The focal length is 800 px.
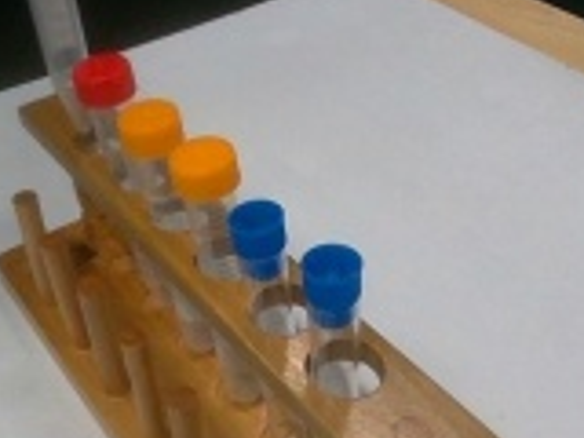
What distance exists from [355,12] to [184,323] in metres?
0.353

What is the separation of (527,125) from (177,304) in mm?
265

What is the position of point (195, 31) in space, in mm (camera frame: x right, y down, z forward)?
(-71, -135, 578)

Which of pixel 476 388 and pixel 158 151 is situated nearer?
pixel 158 151

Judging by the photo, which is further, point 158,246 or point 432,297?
point 432,297

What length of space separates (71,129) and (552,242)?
0.777 feet

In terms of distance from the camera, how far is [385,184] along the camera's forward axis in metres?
0.437

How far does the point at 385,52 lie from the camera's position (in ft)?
1.810

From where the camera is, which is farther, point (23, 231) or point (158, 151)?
point (23, 231)

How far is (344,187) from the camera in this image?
43.6cm

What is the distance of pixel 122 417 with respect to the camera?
0.979 feet

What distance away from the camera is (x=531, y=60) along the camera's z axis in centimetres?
54.1

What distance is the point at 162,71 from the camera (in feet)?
1.754

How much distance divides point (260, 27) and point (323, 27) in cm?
4.4

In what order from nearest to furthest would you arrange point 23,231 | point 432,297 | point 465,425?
point 465,425 < point 23,231 < point 432,297

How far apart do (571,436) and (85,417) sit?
19.3cm

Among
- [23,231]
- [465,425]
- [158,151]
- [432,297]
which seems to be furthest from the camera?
[432,297]

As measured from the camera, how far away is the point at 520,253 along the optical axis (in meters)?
0.394

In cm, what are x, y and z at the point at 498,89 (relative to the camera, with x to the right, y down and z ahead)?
(12.8, -8.0, 51.4)

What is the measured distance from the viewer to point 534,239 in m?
0.404

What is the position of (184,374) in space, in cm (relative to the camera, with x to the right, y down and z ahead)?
(-4.4, 6.2, 31.4)

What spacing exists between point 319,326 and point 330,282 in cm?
1.7

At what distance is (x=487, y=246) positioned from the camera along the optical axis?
1.309ft
